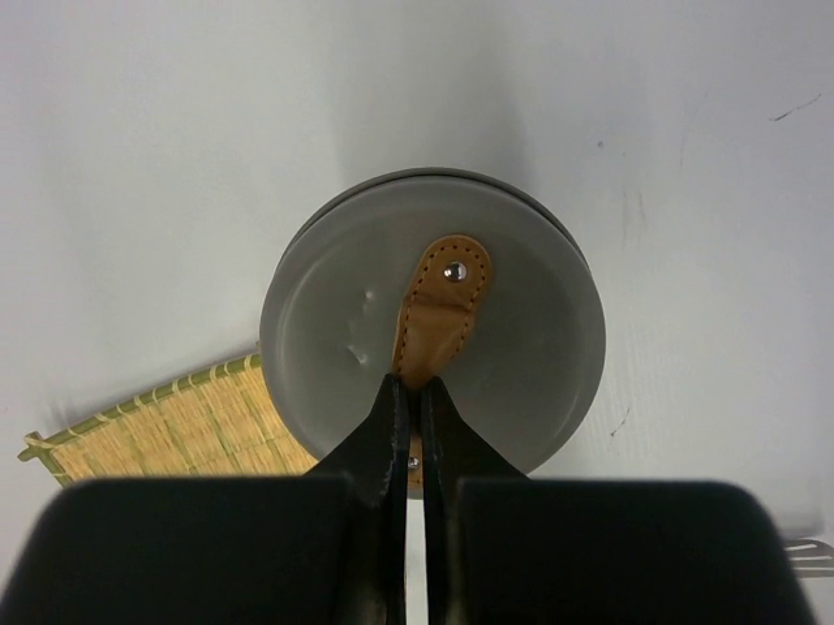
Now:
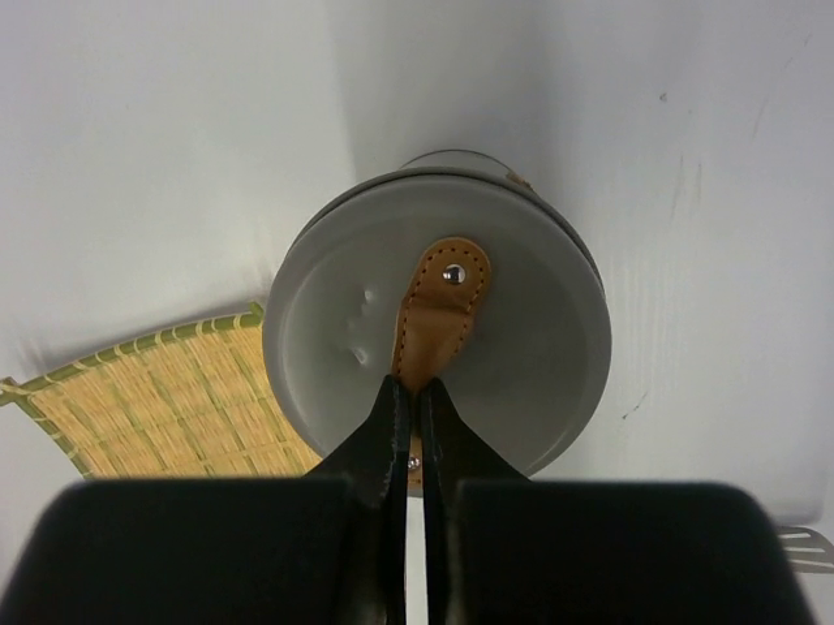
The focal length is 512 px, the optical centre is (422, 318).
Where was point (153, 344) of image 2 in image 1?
[170, 392]
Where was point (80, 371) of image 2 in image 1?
[101, 424]
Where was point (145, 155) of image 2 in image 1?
[171, 223]
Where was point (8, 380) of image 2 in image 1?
[34, 435]
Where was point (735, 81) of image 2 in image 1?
[656, 127]
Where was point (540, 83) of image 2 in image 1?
[497, 141]
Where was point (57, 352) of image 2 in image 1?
[81, 408]
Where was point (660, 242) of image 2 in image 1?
[618, 264]
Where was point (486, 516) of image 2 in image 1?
on the gripper
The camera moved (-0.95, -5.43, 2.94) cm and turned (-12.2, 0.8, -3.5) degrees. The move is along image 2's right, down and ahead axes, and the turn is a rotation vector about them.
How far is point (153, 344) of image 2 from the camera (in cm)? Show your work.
Match in image 1: (170, 392)
Lens distortion: small
Without the rotation = (170, 392) rotated by (12.2, -0.8, 3.5) degrees = (162, 267)
Disparity in y = 267 - 344 = -77 px
Pixels from centre = 267 - 318 = -51 px
Depth = (focal length * move down - pixels from centre * move ahead) / disparity = (512 * (-5.43) - (-51) * 2.94) / (-77) = (-2780.16 - (-149.94)) / (-77) = -2630.22 / (-77) = 34.2 cm
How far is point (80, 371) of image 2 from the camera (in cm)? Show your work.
Match in image 1: (101, 424)
Lens distortion: small
Without the rotation = (101, 424) rotated by (12.2, -0.8, 3.5) degrees = (94, 294)
Disparity in y = 294 - 371 = -77 px
Pixels from centre = 294 - 318 = -24 px
Depth = (focal length * move down - pixels from centre * move ahead) / disparity = (512 * (-5.43) - (-24) * 2.94) / (-77) = (-2780.16 - (-70.56)) / (-77) = -2709.6 / (-77) = 35.2 cm
